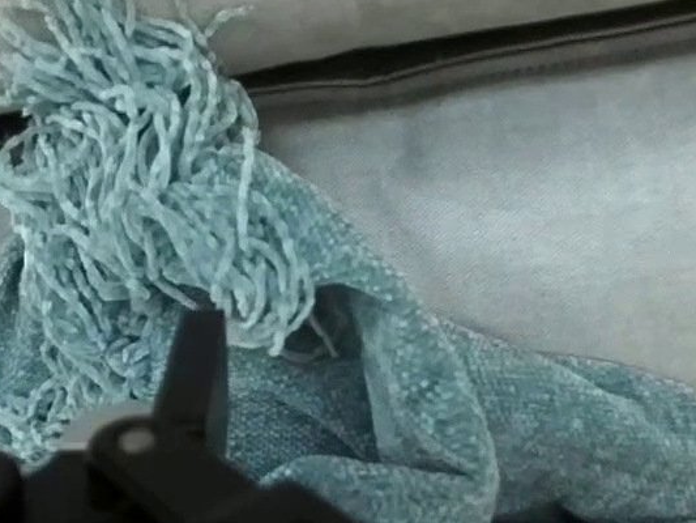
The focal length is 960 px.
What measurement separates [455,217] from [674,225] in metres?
0.075

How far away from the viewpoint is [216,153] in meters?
0.272

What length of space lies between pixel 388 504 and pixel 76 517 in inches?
6.28

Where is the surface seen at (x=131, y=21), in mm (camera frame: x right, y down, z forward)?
(-64, -71, 278)

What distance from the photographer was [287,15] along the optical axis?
0.285 metres

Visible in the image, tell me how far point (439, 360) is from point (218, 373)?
117mm

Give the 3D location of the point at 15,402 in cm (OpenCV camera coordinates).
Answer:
(-13.0, 5.5, 37.1)

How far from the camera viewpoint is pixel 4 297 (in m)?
0.366

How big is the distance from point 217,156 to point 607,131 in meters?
0.149

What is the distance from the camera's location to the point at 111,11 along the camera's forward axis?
0.906 feet

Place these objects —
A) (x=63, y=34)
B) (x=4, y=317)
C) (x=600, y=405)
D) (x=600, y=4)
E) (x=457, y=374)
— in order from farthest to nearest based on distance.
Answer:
(x=4, y=317) > (x=600, y=405) > (x=600, y=4) > (x=63, y=34) > (x=457, y=374)

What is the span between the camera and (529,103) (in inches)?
13.96

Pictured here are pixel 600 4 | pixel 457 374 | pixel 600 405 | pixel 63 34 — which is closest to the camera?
pixel 457 374

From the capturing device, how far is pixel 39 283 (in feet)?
0.994

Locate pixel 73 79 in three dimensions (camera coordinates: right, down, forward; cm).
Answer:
(-8.3, -5.5, 28.6)

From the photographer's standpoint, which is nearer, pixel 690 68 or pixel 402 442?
pixel 402 442

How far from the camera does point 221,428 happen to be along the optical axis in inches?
5.50

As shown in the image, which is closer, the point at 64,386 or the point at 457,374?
the point at 457,374

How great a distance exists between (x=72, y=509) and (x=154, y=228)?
161 mm

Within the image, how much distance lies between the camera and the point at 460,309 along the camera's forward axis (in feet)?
1.161

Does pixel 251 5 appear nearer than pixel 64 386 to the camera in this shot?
Yes

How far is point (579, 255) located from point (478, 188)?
0.043 m

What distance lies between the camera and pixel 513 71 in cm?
36.2
